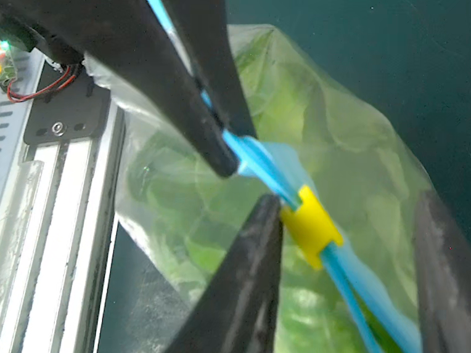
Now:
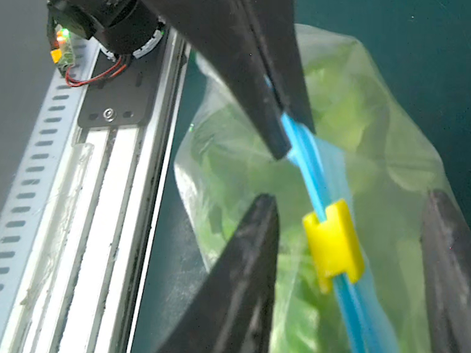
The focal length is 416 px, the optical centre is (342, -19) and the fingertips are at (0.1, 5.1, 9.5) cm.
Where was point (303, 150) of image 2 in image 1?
[254, 158]
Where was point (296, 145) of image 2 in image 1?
[246, 156]
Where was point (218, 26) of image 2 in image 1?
[145, 54]
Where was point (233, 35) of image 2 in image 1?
[163, 60]
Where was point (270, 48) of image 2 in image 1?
[204, 69]
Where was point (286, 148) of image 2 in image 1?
[235, 163]
